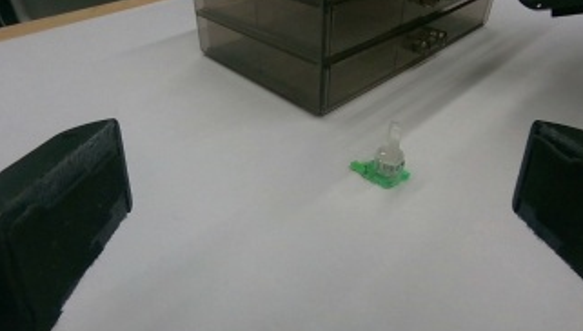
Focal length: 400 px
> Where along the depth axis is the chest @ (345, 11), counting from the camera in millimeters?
about 221 mm
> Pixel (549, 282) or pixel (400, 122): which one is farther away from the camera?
pixel (400, 122)
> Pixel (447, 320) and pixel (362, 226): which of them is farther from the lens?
pixel (362, 226)
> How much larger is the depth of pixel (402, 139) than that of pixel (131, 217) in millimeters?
about 48 mm
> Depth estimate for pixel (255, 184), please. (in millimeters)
about 205 mm
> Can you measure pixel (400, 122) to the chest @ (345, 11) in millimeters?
about 76 mm
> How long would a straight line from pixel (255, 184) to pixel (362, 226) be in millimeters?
about 59 mm
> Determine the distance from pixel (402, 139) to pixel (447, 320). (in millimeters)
about 115 mm
